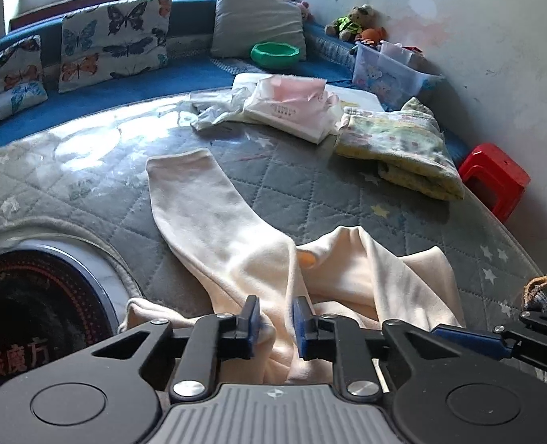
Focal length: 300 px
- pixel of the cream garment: (231, 230)
